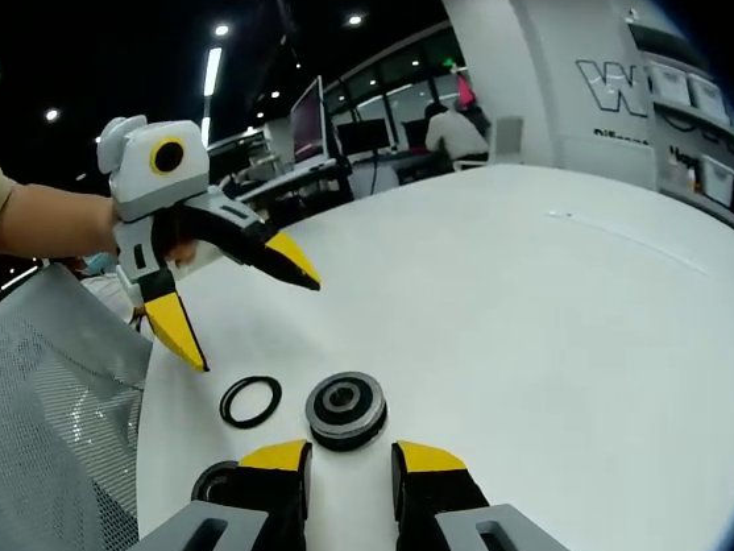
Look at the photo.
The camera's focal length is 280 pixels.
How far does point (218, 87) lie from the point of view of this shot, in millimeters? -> 2762
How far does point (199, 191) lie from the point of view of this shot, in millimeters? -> 187
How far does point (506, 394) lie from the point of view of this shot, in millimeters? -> 130
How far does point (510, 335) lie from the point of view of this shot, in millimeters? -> 170
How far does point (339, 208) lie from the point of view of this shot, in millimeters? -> 646
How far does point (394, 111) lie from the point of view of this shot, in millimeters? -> 3611
